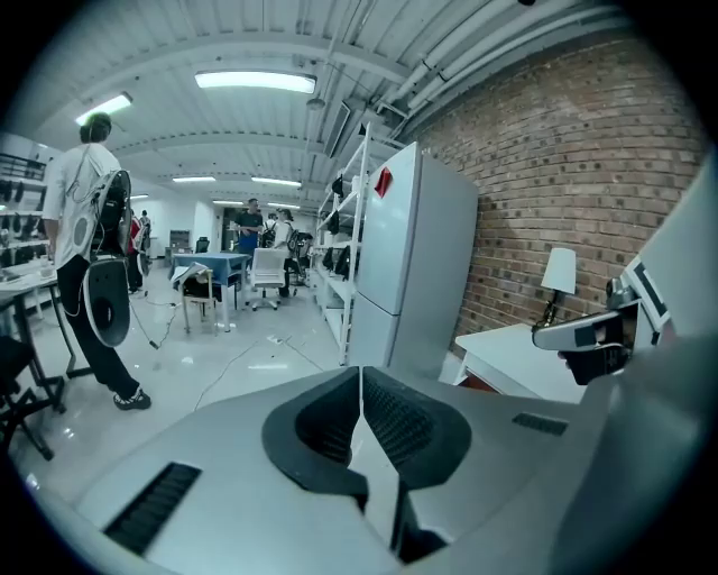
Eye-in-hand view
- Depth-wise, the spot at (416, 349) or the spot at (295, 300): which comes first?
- The spot at (416, 349)
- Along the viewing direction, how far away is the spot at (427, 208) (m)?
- 1.37 meters
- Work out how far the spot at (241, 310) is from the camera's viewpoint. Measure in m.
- 4.04 meters
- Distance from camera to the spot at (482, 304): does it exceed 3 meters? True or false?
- False
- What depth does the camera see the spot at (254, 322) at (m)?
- 3.54 meters
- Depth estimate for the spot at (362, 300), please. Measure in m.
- 2.00 meters
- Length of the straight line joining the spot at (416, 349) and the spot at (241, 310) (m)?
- 4.45 meters
